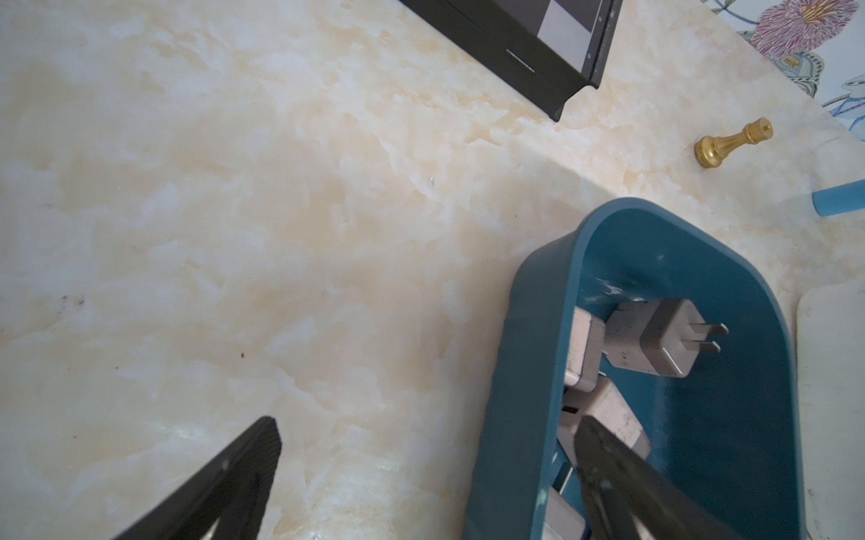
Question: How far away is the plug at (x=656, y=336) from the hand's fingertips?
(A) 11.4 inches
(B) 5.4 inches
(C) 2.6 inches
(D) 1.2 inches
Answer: B

